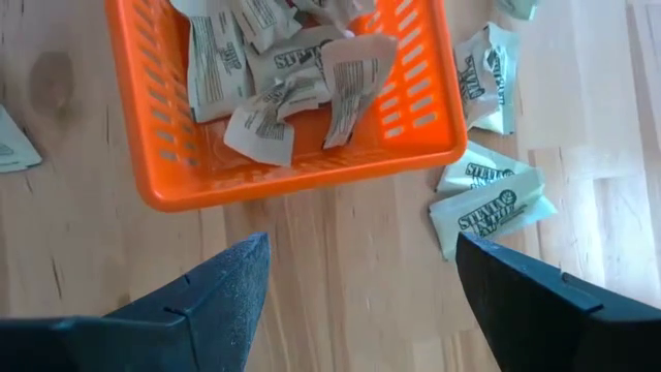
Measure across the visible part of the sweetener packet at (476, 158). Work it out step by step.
Actual span ~ 2.5 cm
Endpoints: (470, 141), (485, 184)
Span in the image = sqrt((485 - 470)**2 + (184 - 141)**2) = 46 px
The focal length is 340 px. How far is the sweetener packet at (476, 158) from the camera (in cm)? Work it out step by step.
Distance = focal length * actual span / span in the image = 340 * 2.5 / 46 = 18.5 cm
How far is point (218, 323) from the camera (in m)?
0.07
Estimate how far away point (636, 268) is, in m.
0.21
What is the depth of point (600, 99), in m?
0.21
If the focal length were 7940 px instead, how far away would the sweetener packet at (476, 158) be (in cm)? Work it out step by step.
Distance = focal length * actual span / span in the image = 7940 * 2.5 / 46 = 431.5 cm
